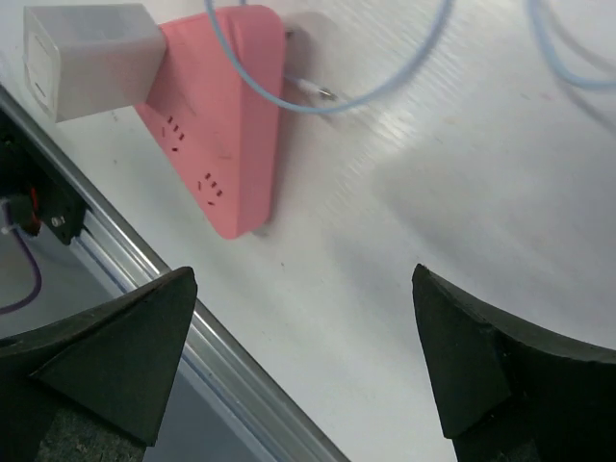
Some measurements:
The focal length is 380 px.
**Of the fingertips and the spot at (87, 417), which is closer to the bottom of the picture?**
The spot at (87, 417) is nearer the bottom of the picture than the fingertips.

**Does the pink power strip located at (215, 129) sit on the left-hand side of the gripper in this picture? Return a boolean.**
True

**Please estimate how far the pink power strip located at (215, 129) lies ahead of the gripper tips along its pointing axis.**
9.5 cm in the pointing direction.

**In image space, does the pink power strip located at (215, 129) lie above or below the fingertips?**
In the 2D image, the pink power strip located at (215, 129) is above the fingertips.

